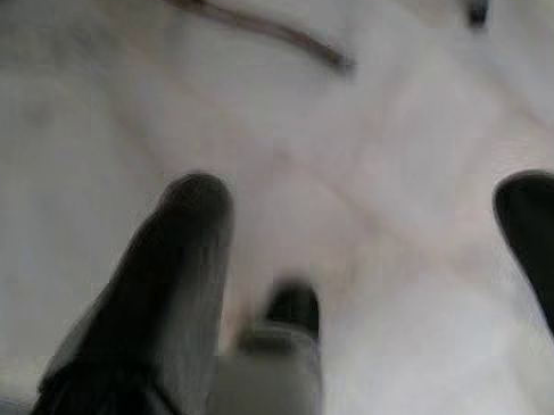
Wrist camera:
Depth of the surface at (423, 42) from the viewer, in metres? Its depth is about 0.621 m.
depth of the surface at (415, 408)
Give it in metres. I'd say 0.576 m.
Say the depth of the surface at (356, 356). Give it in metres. 0.593 m.
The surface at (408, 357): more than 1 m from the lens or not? No.
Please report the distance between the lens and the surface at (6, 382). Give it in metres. Maybe 0.672 m.
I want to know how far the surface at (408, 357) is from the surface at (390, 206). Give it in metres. It comes to 0.196 m.
